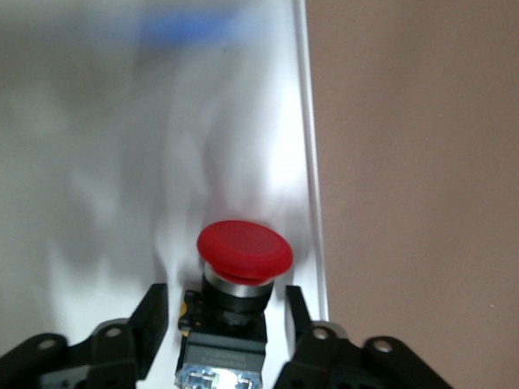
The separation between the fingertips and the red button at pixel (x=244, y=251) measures 4.2 cm.
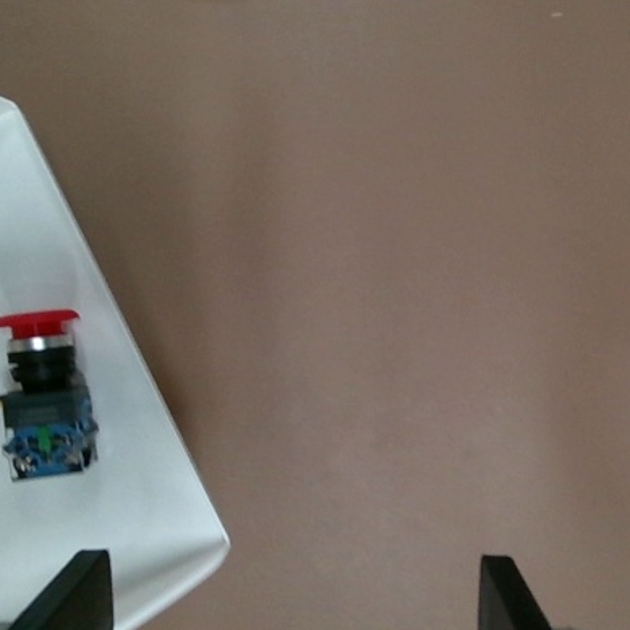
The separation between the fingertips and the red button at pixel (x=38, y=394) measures 19.6 cm.
